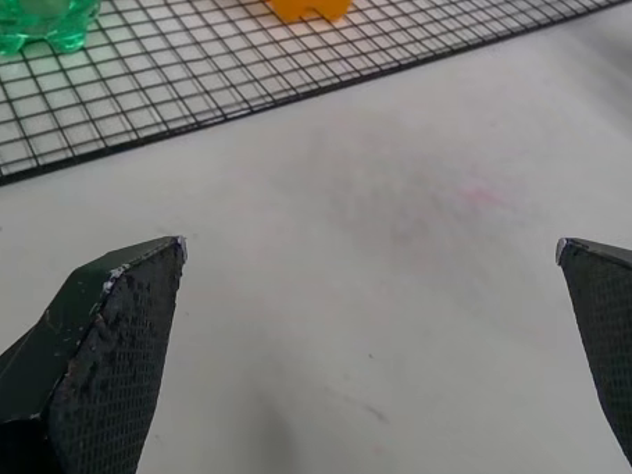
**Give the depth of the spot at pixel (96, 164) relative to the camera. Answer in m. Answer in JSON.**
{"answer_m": 0.202}

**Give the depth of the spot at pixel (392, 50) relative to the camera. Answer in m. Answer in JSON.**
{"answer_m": 0.279}

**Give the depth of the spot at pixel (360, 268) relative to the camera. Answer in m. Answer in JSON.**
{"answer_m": 0.191}

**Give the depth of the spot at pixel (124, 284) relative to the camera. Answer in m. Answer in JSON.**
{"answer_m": 0.076}

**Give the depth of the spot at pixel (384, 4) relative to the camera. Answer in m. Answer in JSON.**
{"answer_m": 0.304}

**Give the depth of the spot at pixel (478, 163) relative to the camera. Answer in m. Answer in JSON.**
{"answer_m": 0.236}

